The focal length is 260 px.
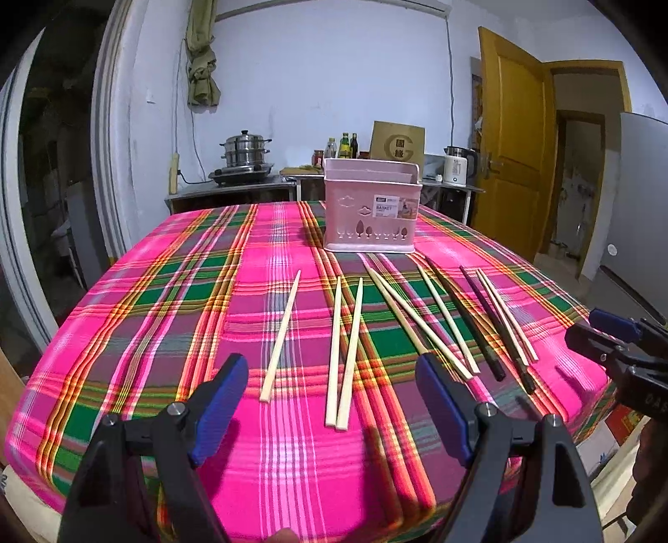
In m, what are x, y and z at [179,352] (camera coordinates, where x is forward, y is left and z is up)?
(0.190, 0.131, -0.057)

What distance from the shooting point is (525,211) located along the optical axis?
1.445m

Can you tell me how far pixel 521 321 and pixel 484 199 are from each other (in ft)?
4.886

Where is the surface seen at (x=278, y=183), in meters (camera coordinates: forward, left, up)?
(1.173, 0.253, 0.508)

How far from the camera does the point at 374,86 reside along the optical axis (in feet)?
4.318

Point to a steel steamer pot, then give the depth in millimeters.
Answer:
(244, 153), 1214 millimeters

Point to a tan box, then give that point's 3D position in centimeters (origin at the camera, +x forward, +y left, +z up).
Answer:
(399, 142), at (113.1, -35.3, 73.8)

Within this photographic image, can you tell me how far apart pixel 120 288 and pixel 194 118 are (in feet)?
5.459

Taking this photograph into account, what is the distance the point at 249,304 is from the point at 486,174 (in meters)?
1.645

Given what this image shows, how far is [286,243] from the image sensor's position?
0.411m

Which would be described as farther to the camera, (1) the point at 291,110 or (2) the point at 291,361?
(1) the point at 291,110

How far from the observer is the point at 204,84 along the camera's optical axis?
1.108m

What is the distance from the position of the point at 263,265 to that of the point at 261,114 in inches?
60.88

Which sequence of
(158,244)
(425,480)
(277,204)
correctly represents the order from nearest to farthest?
1. (425,480)
2. (158,244)
3. (277,204)

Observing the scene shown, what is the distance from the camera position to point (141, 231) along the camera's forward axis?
0.948 meters

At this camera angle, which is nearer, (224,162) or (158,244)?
(158,244)

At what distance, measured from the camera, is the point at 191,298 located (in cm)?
26.6

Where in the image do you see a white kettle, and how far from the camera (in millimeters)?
(457,165), 1195 millimeters

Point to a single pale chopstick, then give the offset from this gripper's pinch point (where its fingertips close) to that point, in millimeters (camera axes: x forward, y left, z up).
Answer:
[281, 336], offset (85, 42, -8)

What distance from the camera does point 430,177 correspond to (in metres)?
1.426

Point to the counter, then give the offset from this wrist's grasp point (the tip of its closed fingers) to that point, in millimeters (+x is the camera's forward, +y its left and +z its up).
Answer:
(125, 334), offset (70, 212, -15)

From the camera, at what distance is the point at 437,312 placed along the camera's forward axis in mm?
252
